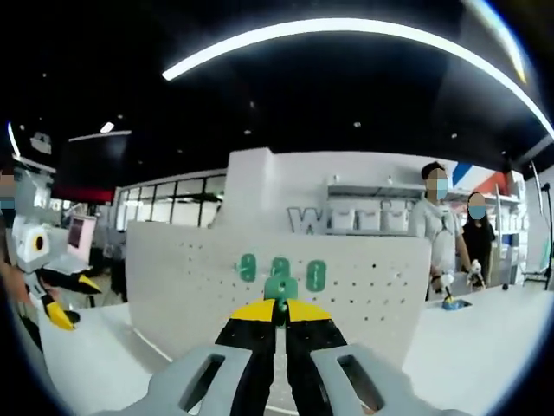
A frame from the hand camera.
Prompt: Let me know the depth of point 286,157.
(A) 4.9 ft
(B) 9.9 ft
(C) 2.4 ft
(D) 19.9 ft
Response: B

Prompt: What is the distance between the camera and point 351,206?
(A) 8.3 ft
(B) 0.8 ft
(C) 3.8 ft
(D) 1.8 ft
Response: A

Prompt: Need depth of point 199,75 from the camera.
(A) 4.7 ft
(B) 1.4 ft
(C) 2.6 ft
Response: A

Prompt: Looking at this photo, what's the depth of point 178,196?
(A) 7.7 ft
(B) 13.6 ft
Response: B

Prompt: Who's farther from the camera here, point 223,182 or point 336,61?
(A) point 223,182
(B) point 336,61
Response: A

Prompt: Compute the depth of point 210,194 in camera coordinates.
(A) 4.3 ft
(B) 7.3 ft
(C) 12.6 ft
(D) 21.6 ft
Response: C

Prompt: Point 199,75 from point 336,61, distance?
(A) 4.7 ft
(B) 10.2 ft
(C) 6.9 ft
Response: A

